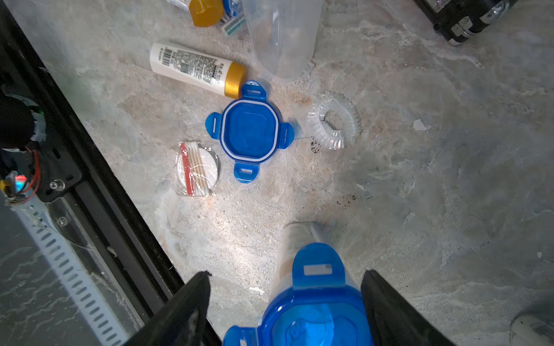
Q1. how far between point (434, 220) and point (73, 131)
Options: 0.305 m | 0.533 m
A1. 0.533 m

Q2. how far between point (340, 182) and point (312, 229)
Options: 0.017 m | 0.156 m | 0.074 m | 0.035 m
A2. 0.074 m

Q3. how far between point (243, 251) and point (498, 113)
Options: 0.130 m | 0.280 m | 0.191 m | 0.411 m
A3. 0.411 m

